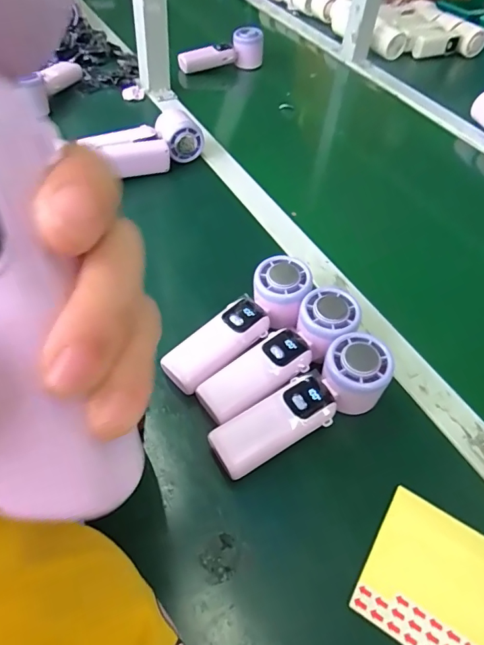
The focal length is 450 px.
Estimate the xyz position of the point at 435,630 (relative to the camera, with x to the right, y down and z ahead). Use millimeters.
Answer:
(131, 208, 302)

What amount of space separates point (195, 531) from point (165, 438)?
80 millimetres

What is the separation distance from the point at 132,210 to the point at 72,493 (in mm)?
553

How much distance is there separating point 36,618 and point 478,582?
0.297m

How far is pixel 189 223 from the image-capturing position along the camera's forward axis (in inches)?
24.60

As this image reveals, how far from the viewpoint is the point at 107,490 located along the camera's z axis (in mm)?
115

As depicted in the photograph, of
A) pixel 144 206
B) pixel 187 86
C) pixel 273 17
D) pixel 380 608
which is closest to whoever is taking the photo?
pixel 380 608

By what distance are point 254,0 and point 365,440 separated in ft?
4.140

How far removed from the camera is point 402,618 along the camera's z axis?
30.6 centimetres

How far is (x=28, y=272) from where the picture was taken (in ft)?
0.319

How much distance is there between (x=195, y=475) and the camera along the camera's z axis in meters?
0.361

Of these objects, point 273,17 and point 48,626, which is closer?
point 48,626

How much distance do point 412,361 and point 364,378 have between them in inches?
4.13

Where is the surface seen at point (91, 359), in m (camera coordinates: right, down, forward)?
(-0.033, 0.008, 0.099)

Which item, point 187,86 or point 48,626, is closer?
point 48,626

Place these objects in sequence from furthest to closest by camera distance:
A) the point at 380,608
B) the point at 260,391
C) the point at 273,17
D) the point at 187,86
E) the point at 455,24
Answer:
the point at 273,17
the point at 455,24
the point at 187,86
the point at 260,391
the point at 380,608

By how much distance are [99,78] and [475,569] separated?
0.878m

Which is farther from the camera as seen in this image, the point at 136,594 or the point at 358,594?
the point at 358,594

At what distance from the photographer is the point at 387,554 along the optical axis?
34.9 cm

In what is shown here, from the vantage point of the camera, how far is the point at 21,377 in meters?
0.102

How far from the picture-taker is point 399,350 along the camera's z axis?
44.9cm

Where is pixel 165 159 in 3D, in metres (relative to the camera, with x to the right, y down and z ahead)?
(-0.103, -0.221, 0.605)

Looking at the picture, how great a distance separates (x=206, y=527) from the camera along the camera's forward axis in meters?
0.334
